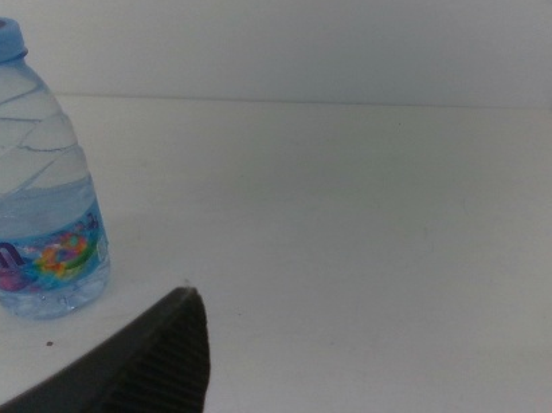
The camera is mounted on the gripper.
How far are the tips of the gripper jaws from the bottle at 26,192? Distance is 26.0 centimeters.
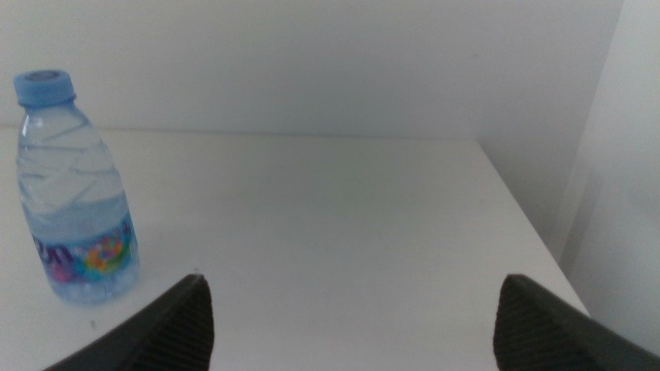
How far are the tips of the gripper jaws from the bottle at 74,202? Distance is 25.9 centimeters.
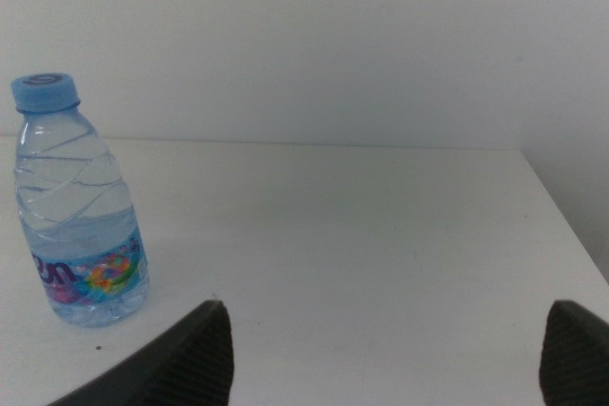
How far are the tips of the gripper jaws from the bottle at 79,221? Distance is 26.0 centimeters.
